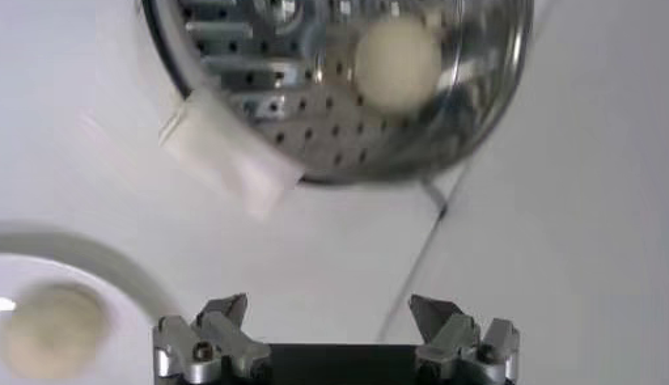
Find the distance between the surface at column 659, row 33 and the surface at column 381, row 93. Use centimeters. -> approximately 34.8 centimeters
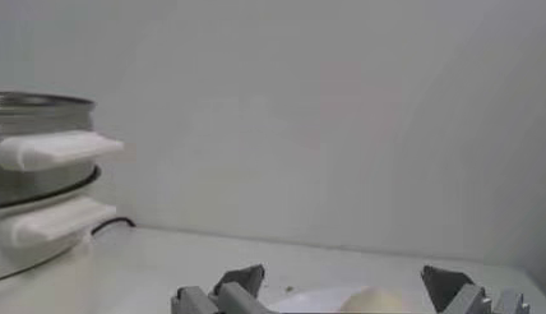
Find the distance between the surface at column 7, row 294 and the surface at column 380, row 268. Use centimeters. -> approximately 44.0 centimeters
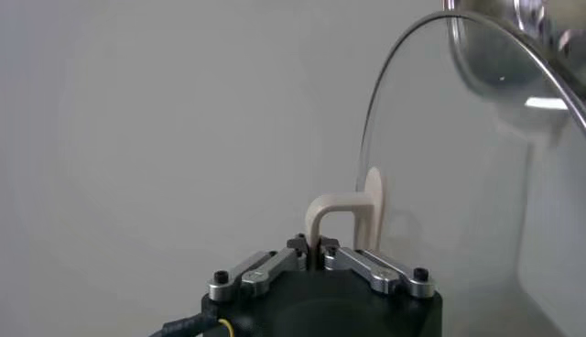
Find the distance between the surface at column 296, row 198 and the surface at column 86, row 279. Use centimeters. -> approximately 55.7 centimeters
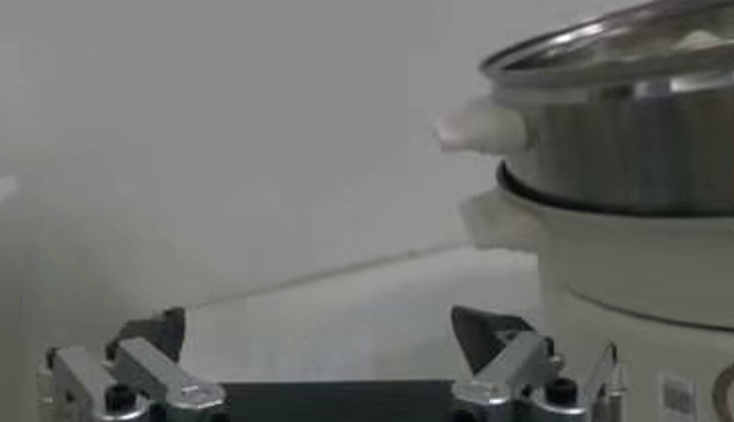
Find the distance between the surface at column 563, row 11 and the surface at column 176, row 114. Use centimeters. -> approximately 42.2 centimeters
